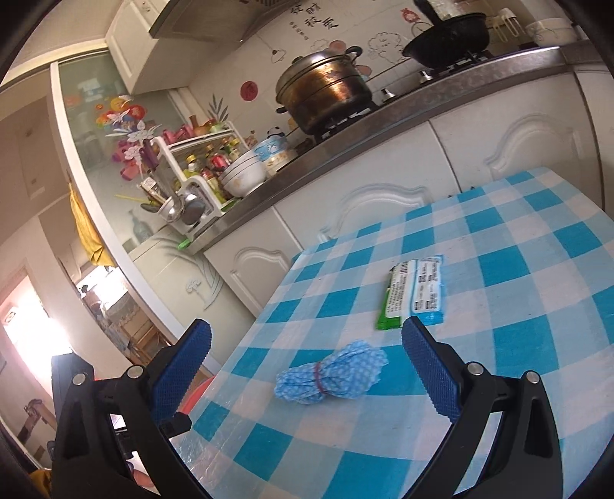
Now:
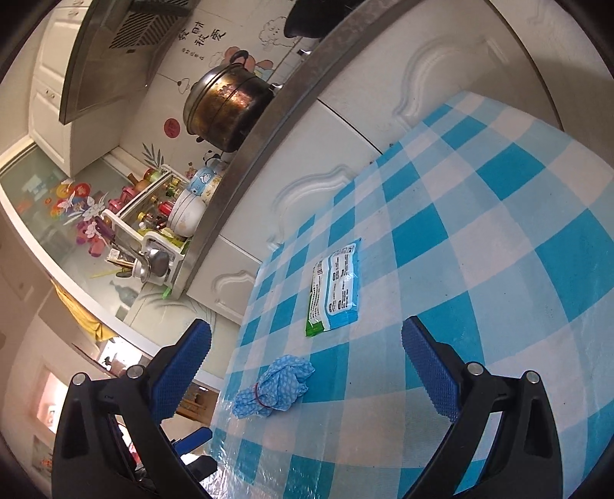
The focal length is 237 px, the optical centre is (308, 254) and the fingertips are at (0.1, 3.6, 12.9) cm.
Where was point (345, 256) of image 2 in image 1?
[433, 265]
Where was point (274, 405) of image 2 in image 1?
[343, 391]
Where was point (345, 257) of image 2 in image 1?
[433, 265]
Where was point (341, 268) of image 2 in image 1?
[429, 273]
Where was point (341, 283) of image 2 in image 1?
[429, 287]
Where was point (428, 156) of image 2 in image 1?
[511, 208]
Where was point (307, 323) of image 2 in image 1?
[381, 316]
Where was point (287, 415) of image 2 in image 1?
[344, 405]
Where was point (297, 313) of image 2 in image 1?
[361, 305]
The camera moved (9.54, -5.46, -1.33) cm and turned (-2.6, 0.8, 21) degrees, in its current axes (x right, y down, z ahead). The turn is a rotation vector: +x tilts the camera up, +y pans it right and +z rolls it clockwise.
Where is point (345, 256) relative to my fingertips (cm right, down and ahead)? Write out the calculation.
Match in image 1: (433, 265)
Lens distortion: too large to triangulate
Depth by eye ≈ 26.6 cm
Right of the camera = (x − centre x) × depth ÷ focal length = (345 − 308) × 26.6 ÷ 237 = 4.2 cm
Down from the camera = (y − centre y) × depth ÷ focal length = (256 − 254) × 26.6 ÷ 237 = 0.2 cm
Offset = (right, down, depth) − fingertips = (4.2, 0.2, 26.6) − (0.1, 3.6, 12.9) = (4.1, -3.4, 13.7) cm
Between the fingers? no
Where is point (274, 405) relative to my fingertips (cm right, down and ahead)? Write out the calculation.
Match in image 1: (343, 391)
Lens distortion: too large to triangulate
Depth by eye ≈ 19.0 cm
Right of the camera ≈ -3.2 cm
Down from the camera ≈ 14.3 cm
Offset = (right, down, depth) − fingertips = (-3.2, 14.3, 19.0) − (0.1, 3.6, 12.9) = (-3.3, 10.7, 6.1) cm
Between the fingers? no
